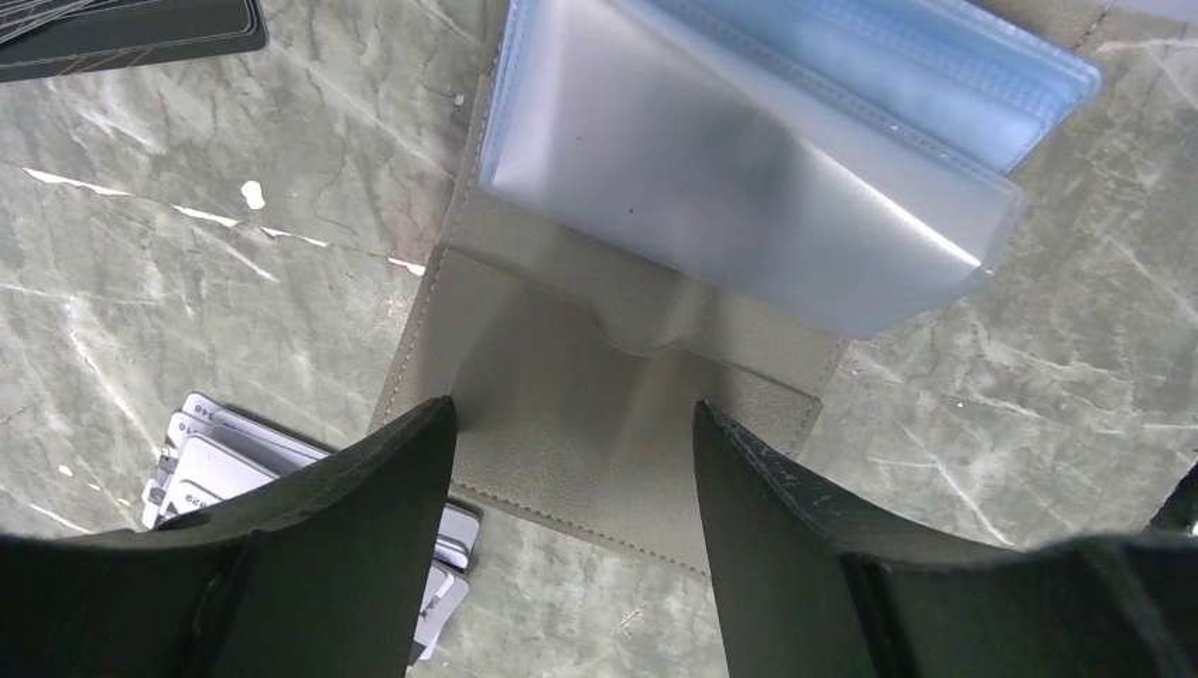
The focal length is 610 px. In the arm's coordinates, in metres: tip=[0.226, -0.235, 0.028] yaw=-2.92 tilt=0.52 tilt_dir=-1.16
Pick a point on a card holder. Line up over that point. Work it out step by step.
Card holder: at (675, 141)
Going straight down, the gripper lands at: (576, 400)
Offset right in the image ≈ 0.022 m
Offset up in the image ≈ 0.064 m
Image right, in the arm's axes = (cos(yaw), sin(yaw)) = (cos(-2.92), sin(-2.92)) = (-0.976, -0.220)
Image up, in the arm's axes = (-sin(yaw), cos(yaw)) = (0.220, -0.976)
Move = offset right × image right + offset up × image up = 0.022 × (-0.976, -0.220) + 0.064 × (0.220, -0.976) = (-0.007, -0.067) m
New position = tip + move = (0.226, -0.235) + (-0.007, -0.067) = (0.219, -0.302) m
Length of the move = √((-0.007)² + (-0.067)²) = 0.067 m
Lined up already (within 0.02 m)? 0.067 ≥ 0.02, so no
